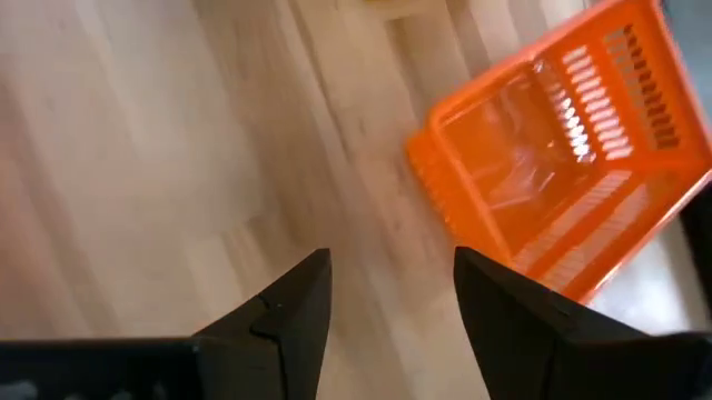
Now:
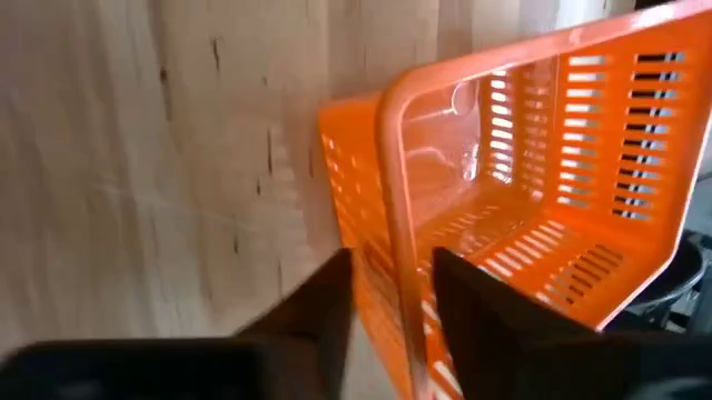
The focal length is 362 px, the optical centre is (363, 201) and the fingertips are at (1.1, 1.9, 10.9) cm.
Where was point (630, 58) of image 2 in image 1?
[600, 40]
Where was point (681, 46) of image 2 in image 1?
[628, 18]
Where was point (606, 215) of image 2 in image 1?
[648, 151]
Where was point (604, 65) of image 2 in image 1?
[585, 51]
